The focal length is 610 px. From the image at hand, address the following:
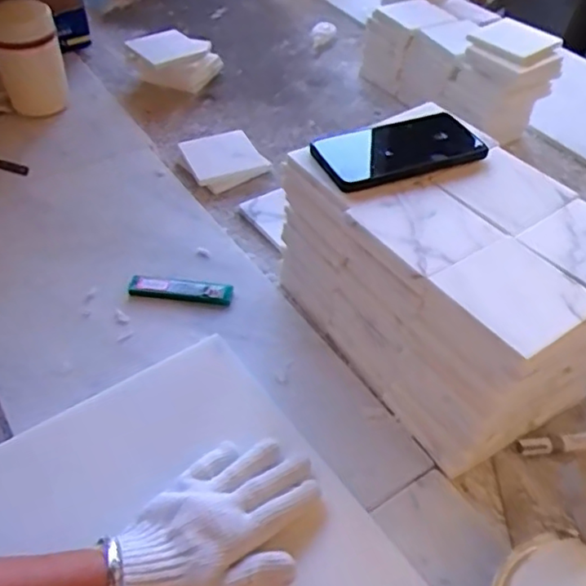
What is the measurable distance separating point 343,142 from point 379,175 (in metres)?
0.055

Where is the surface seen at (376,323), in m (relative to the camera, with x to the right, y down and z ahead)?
(0.080, 0.029, 0.583)

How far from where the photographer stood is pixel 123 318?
26.43 inches

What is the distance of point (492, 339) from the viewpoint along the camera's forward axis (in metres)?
0.452

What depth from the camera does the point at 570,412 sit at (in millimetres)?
623

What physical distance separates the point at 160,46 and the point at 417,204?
0.717 m

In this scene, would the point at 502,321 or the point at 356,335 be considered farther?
the point at 356,335

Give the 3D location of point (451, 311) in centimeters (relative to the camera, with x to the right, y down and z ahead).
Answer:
(12.6, 1.4, 47.8)

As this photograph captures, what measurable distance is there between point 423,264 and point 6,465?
1.306 ft

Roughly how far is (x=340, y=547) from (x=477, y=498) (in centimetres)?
13.8

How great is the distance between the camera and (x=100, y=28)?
1222 millimetres

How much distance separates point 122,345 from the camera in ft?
2.115

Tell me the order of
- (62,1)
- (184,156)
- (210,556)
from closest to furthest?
1. (210,556)
2. (184,156)
3. (62,1)

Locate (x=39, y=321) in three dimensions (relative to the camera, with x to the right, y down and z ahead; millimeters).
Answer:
(-275, 31, 670)

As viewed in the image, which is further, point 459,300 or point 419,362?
point 419,362

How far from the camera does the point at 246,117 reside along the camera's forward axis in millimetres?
974

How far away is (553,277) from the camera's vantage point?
48.8 centimetres

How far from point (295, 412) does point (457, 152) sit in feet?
0.990

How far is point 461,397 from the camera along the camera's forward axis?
50.3 cm

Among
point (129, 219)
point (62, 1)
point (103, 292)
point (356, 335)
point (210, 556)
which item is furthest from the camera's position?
point (62, 1)

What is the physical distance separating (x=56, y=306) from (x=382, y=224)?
0.382 metres

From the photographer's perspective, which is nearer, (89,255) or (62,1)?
(89,255)

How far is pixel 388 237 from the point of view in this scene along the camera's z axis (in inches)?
20.33
